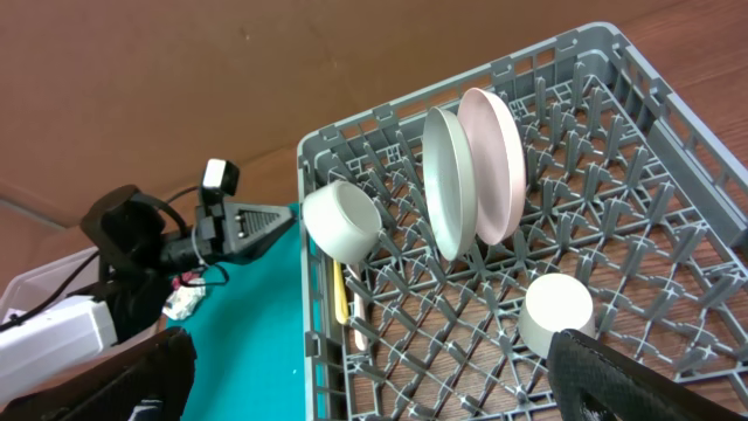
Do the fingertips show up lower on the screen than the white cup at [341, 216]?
Yes.
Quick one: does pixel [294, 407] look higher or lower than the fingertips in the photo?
Lower.
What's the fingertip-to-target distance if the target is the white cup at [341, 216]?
34.7 centimeters.
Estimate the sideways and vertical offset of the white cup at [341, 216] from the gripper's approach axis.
Left 3.5 centimeters, then down 12.0 centimeters.
